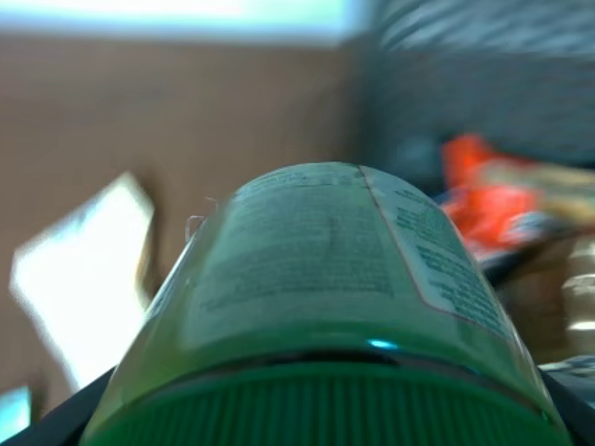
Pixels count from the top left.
(1) Tell me how far into the scene the spot at (x=487, y=133) sits, measured from the camera. In centimeters, please. Leave out the unit.
Solution: 49.0
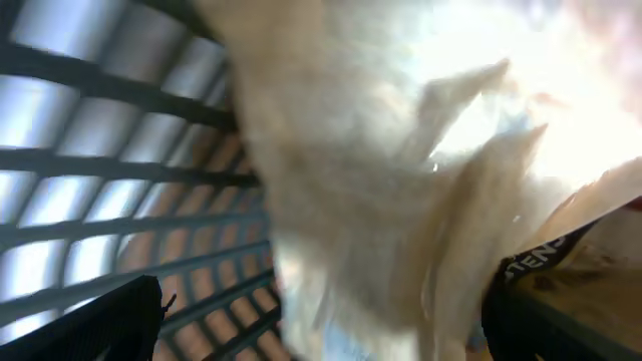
(2) Tell me how far into the scene the spot at (x=599, y=342) sits, measured from the camera. In centimeters, please. Leave out the unit.
Solution: 6.0
